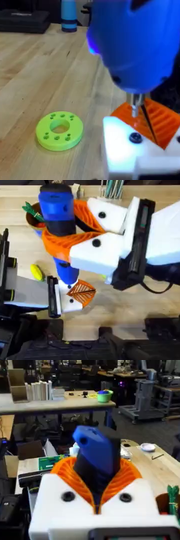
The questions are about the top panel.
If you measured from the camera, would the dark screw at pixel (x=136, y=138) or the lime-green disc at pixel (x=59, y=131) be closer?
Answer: dark screw
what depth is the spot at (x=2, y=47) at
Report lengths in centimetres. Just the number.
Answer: 69.1
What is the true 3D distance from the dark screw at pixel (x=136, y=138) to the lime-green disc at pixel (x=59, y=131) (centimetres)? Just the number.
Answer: 25.5
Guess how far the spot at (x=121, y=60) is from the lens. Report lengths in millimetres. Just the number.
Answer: 88
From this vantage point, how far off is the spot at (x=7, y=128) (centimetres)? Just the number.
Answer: 36.4
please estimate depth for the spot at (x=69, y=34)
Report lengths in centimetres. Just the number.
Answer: 83.7
